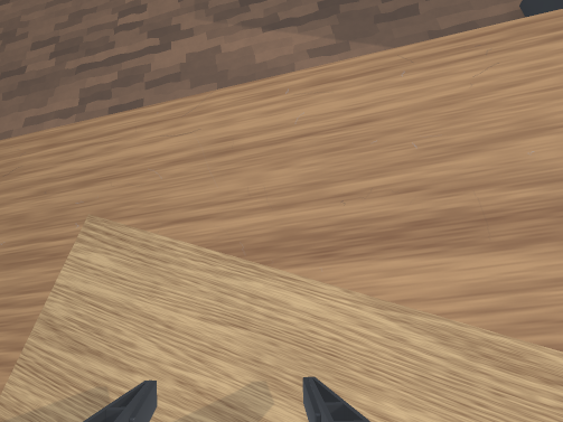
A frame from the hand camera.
<question>How far from the camera would you say the spot at (552, 250) is, in cm? Number only.</question>
<answer>16.9</answer>
<question>How far off is the spot at (552, 250) from the spot at (476, 67), in cm? Number only.</question>
<answer>11.5</answer>
<question>Can you tell how far the spot at (13, 39) is from the camera, in cm? Number only.</question>
<answer>153.7</answer>
<question>Looking at this photo, what's the depth of the spot at (554, 101), in cm? Number only.</question>
<answer>19.7</answer>
<question>Does the spot at (495, 118) sit beyond the 30 centimetres mark from the camera? (yes/no)</question>
<answer>No</answer>
<question>Which lies at a shorter distance from the camera: the spot at (231, 65) or the spot at (476, 67)?</question>
<answer>spot at (476, 67)</answer>
<question>how far away is the spot at (554, 101) from the spot at (231, 65)
I need it in cm. Number only.</question>
<answer>122.8</answer>
